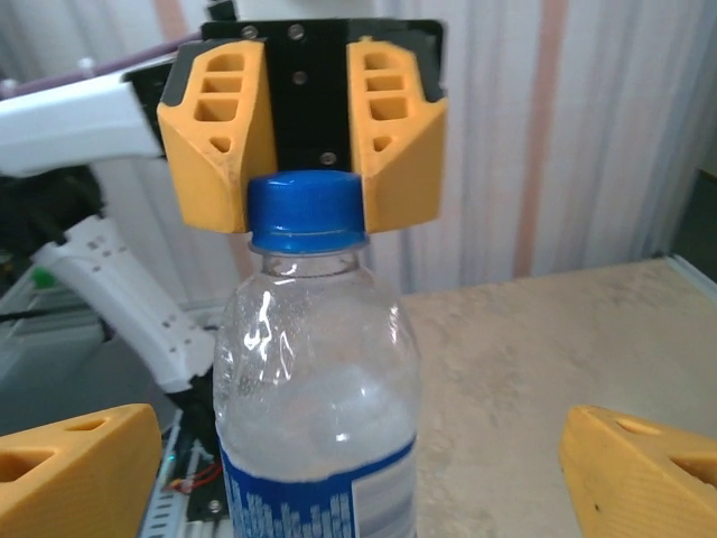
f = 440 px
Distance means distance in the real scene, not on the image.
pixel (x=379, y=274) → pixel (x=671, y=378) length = 47.4 centimetres
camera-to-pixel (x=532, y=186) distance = 76.4 centimetres
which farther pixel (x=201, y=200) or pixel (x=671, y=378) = pixel (x=671, y=378)
